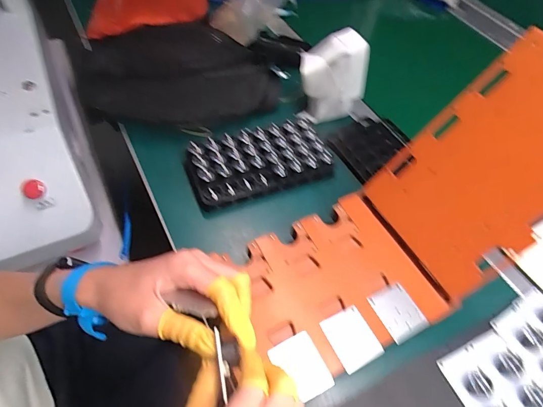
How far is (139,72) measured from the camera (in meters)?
0.563

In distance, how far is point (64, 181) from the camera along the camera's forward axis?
554 millimetres

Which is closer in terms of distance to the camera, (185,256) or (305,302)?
(185,256)

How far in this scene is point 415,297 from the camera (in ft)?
1.241

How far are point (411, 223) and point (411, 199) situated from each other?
0.095 ft

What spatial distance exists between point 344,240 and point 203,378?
0.756 ft

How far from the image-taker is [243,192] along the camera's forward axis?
463mm

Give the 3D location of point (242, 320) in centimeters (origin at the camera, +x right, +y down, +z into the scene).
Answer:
(-2.3, 9.1, 27.3)

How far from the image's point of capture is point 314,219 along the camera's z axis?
16.68 inches

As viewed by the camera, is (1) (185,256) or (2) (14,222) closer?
(1) (185,256)

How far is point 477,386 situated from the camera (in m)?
0.351

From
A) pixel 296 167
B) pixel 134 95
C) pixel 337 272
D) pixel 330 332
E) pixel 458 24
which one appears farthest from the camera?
pixel 458 24

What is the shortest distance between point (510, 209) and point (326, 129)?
0.283m

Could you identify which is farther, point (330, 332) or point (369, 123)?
point (369, 123)

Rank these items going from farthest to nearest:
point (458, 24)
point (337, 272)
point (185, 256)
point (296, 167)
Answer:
point (458, 24)
point (296, 167)
point (337, 272)
point (185, 256)

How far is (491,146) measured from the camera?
1.193ft

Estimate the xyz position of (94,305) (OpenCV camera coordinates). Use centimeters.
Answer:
(-14.8, 8.5, 29.5)

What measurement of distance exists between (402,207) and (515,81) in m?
0.168

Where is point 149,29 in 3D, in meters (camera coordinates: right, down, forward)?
(-0.206, -0.295, 0.597)

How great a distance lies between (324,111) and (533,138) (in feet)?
0.957

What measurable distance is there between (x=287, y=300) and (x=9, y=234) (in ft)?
1.466

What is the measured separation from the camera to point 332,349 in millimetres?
342

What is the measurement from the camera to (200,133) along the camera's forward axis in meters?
0.527
